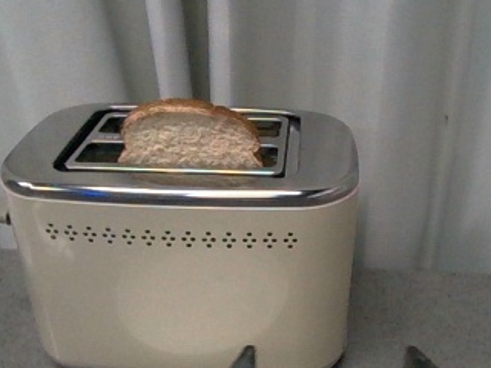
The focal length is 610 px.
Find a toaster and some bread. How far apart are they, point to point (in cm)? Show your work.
Toaster: pixel (161, 270), depth ≈ 41.9 cm
Bread: pixel (168, 134), depth ≈ 40.2 cm
Offset in the image plane ≈ 9.1 cm
Depth offset = 41.9 − 40.2 = 1.7 cm
Distance = √(offset in the image plane² + depth offset²) = √(9.1² + 1.7²) = 9.3 cm
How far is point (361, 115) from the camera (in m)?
0.581
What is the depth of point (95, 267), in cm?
42.3
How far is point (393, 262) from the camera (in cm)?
66.4
